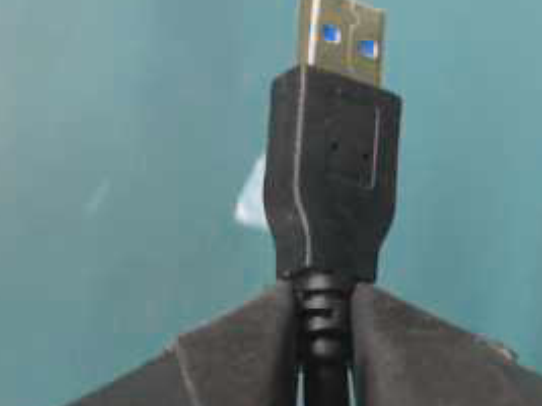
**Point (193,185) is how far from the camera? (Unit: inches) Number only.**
9.6

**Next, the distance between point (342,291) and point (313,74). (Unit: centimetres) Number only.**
2.7

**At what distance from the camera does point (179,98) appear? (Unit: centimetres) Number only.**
25.2

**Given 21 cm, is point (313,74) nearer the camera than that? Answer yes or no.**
Yes.

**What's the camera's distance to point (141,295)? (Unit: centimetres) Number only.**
23.3

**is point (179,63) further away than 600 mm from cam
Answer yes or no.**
No.

